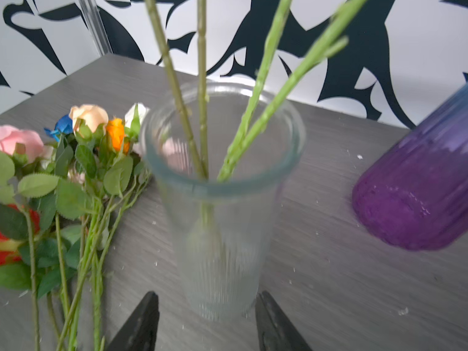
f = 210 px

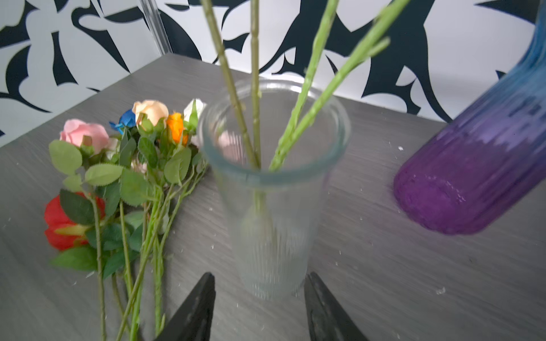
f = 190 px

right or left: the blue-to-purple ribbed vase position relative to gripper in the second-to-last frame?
Right.
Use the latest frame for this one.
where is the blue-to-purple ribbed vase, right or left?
Right.
